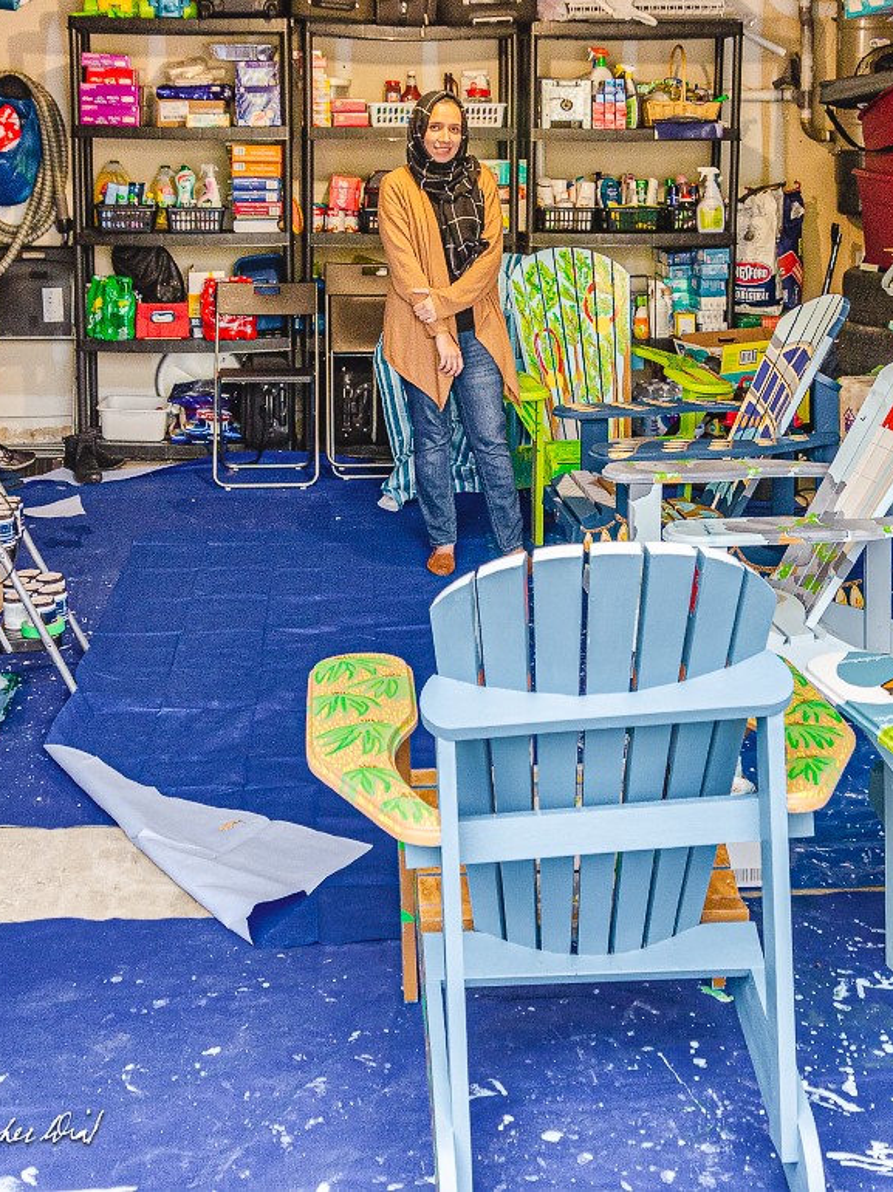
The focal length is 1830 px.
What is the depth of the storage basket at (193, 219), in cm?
759.0
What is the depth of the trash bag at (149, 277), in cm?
782.0
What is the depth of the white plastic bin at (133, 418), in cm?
775.8
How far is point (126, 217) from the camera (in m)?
7.58
